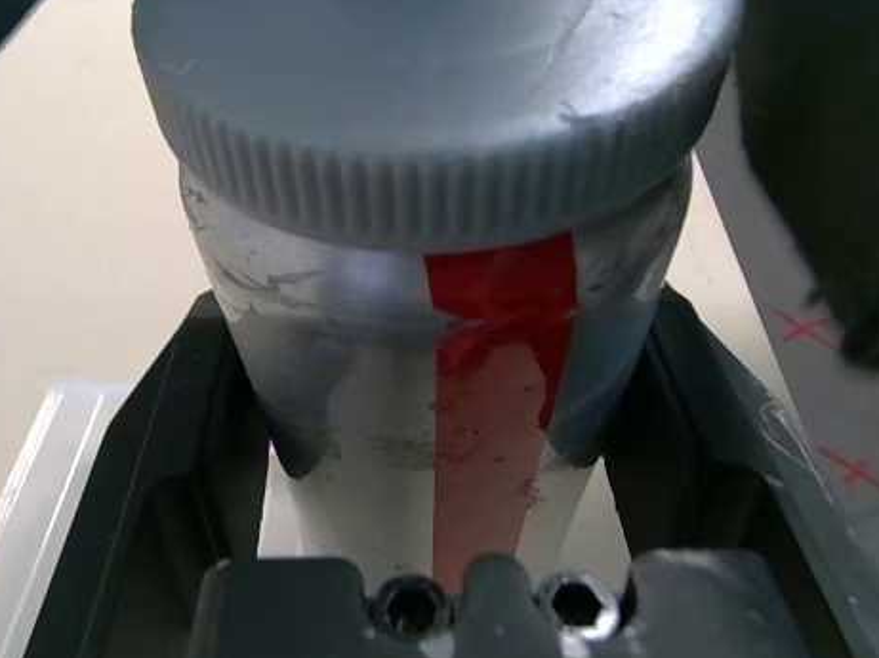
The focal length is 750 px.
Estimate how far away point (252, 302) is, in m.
0.074
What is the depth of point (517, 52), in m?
0.059
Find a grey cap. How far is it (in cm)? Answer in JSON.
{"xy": [468, 56], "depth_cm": 5.9}
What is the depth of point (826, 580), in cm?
6.6
